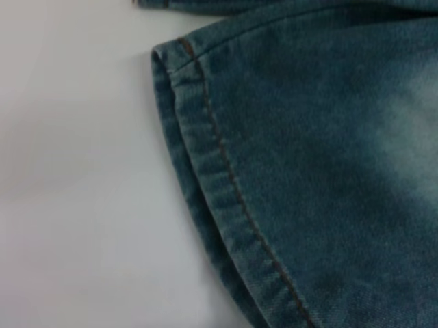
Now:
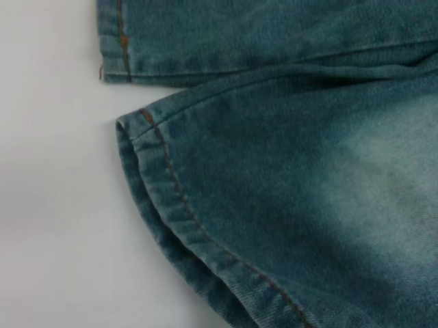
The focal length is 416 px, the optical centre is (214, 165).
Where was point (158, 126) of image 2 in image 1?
[198, 59]
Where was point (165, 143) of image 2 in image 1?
[205, 79]
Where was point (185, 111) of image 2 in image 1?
[229, 43]
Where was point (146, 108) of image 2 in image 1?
[186, 38]
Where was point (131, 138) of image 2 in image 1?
[168, 71]
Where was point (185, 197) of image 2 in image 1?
[222, 141]
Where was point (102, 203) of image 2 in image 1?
[133, 143]
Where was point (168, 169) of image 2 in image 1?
[205, 109]
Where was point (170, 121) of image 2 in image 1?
[212, 54]
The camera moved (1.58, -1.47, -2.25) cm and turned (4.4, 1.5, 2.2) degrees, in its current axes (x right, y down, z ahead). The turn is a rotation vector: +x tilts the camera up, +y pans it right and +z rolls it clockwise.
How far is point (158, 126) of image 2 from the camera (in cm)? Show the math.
In image 1: (198, 59)
Lens distortion: small
Corrected for the turn = (198, 59) rotated by (-4.4, -1.5, -2.2) degrees = (184, 93)
Parallax in y = 93 - 126 = -33 px
Pixels from centre = 93 - 165 = -72 px
Depth = (focal length · move down - pixels from centre · move ahead) / parallax = (416 · (-1.47) - (-72) · (-2.25)) / (-33) = (-611.52 - 162) / (-33) = -773.52 / (-33) = 23.4 cm
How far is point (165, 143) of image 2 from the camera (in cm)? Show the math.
In image 1: (205, 79)
Lens distortion: small
Corrected for the turn = (205, 79) rotated by (-4.4, -1.5, -2.2) degrees = (192, 112)
Parallax in y = 112 - 143 = -31 px
Pixels from centre = 112 - 165 = -53 px
Depth = (focal length · move down - pixels from centre · move ahead) / parallax = (416 · (-1.47) - (-53) · (-2.25)) / (-31) = (-611.52 - 119.25) / (-31) = -730.77 / (-31) = 23.6 cm
